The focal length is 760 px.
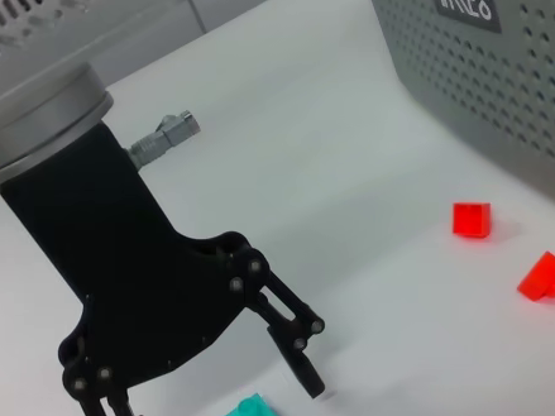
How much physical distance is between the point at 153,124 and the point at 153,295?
1.287ft

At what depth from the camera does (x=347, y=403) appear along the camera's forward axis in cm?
33.3

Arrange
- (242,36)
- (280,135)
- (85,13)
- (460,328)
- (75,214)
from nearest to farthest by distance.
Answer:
(85,13), (75,214), (460,328), (280,135), (242,36)

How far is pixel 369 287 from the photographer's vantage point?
1.259 ft

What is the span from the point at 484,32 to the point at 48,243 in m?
0.214

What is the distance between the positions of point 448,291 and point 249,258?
0.128 metres

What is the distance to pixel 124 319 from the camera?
0.260 meters

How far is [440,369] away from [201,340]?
0.114 m

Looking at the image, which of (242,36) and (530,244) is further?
(242,36)

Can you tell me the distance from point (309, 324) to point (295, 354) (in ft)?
0.052

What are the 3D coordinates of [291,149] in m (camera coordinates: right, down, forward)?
(0.009, -0.039, 0.518)

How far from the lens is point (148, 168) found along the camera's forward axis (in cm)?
57.7

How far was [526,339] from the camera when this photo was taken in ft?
1.065

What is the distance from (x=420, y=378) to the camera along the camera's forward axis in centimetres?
32.9

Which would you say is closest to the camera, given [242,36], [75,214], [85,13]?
[85,13]

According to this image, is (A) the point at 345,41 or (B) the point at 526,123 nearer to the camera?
(B) the point at 526,123

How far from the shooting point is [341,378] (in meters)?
0.345

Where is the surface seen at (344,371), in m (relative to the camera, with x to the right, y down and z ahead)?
(0.030, 0.074, 0.347)

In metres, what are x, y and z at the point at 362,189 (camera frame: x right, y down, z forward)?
(0.050, -0.011, 0.451)

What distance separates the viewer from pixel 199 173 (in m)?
0.542

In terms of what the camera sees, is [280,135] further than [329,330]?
Yes

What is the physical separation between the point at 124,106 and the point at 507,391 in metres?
0.475

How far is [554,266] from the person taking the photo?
1.091 ft
